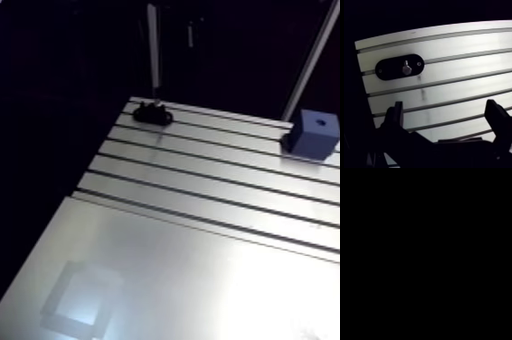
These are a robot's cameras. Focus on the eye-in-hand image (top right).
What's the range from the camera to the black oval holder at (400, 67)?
0.350 m
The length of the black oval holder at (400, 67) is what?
0.105 m
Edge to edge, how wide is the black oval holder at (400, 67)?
0.046 m
